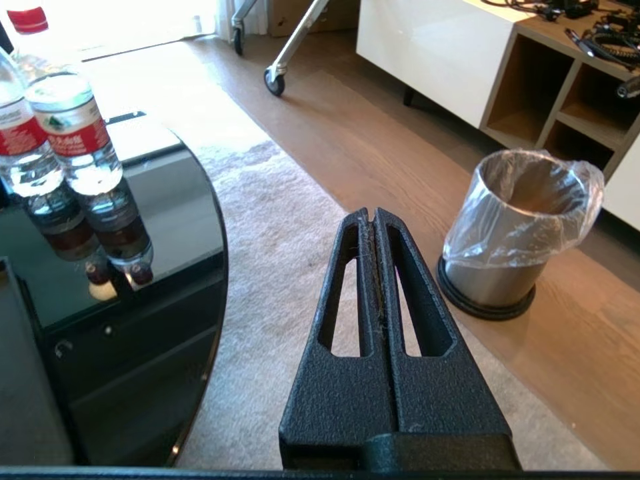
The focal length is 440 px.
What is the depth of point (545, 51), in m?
1.147
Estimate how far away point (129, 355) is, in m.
0.386
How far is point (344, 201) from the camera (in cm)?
119.8
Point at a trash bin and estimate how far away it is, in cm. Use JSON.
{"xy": [483, 255], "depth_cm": 78.5}
